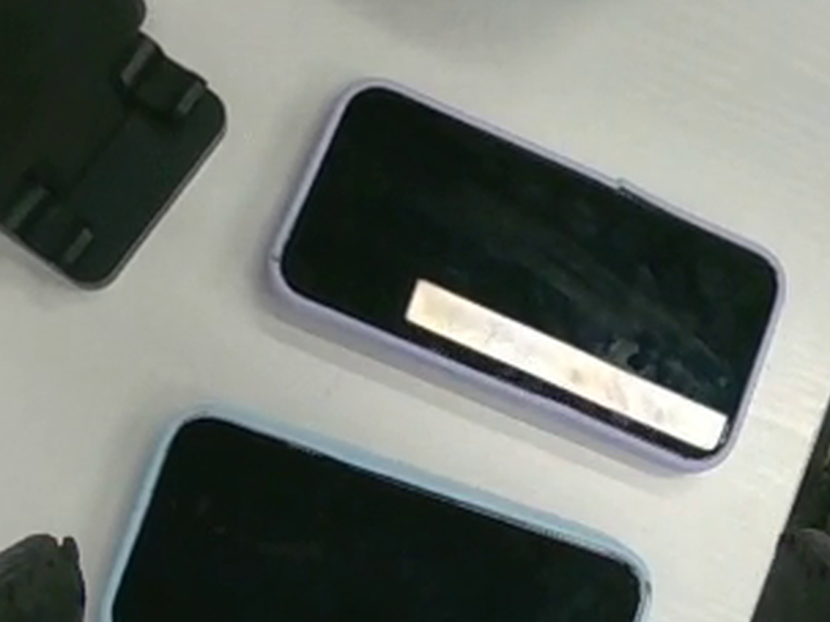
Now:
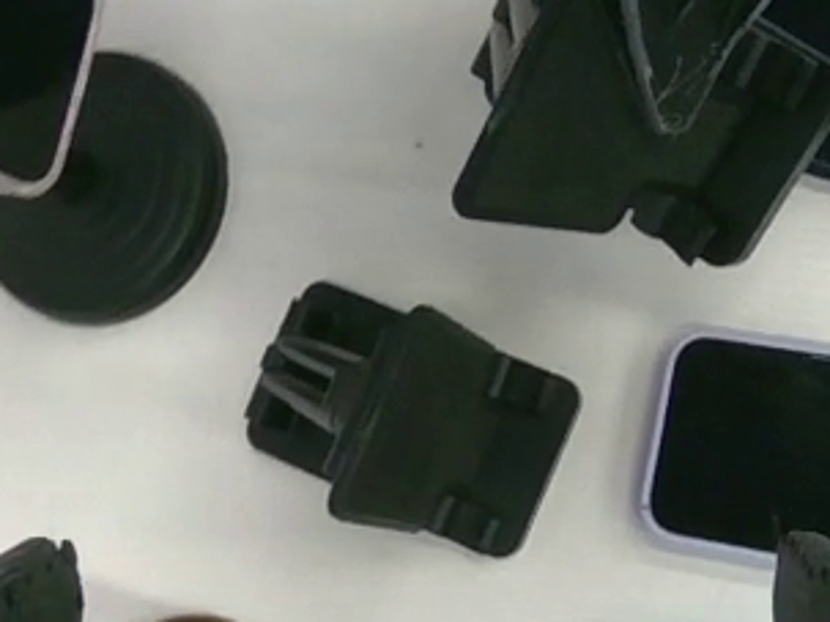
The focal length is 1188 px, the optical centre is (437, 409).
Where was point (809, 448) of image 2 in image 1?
[470, 237]
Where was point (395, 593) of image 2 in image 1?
out of view
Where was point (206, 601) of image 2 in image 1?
out of view
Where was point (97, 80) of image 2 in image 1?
out of view
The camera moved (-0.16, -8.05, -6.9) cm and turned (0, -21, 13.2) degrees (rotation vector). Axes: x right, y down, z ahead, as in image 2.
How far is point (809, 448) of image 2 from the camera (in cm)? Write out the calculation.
In image 1: (470, 237)
Lens distortion: small
Corrected for the turn = (470, 237) rotated by (0, 21, -13.2) degrees = (882, 168)
Shift in y = 168 - 448 = -280 px
Pixels from centre = 168 - 409 = -241 px
Depth = (focal length * move down - pixels from centre * move ahead) / shift = (1188 * (-8.05) - (-241) * (-6.9)) / (-280) = (-9563.4 - 1662.9) / (-280) = -11226.3 / (-280) = 40.1 cm
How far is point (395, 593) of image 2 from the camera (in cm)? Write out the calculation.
In image 1: out of view, so can't triangulate
Depth by eye: about 44.0 cm
